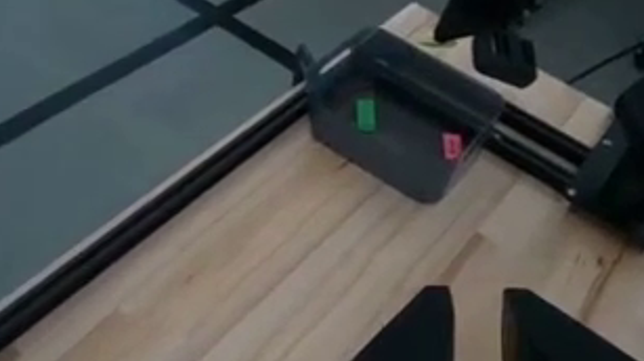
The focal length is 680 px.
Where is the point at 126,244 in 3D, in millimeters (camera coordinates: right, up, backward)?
(-182, -62, -677)

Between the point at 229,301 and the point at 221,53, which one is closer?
the point at 229,301

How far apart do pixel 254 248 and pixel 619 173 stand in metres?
0.397

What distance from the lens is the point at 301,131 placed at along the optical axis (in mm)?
805

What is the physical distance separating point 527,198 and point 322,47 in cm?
158.9

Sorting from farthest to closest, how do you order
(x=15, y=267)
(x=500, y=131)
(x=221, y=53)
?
(x=221, y=53)
(x=15, y=267)
(x=500, y=131)

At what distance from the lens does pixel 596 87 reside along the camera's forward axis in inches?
89.02

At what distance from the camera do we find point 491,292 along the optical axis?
67.1 cm

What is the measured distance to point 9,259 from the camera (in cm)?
161.4

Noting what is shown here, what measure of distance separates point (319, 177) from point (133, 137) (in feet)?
4.116

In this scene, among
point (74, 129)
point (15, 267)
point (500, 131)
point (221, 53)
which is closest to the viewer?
point (500, 131)

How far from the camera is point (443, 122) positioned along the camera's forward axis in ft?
2.673

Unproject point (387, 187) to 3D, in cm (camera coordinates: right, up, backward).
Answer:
(7.5, -0.8, -75.6)

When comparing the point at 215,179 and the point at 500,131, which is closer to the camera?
the point at 215,179

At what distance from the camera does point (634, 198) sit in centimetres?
70.1

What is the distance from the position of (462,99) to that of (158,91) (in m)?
1.411

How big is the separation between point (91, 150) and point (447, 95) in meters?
1.293

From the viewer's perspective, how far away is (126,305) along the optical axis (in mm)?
640

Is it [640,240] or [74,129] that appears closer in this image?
[640,240]

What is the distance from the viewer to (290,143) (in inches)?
31.14

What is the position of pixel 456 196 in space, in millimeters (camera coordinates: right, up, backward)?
(153, -18, -754)

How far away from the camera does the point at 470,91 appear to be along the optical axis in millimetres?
775

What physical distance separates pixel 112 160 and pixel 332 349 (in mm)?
1354
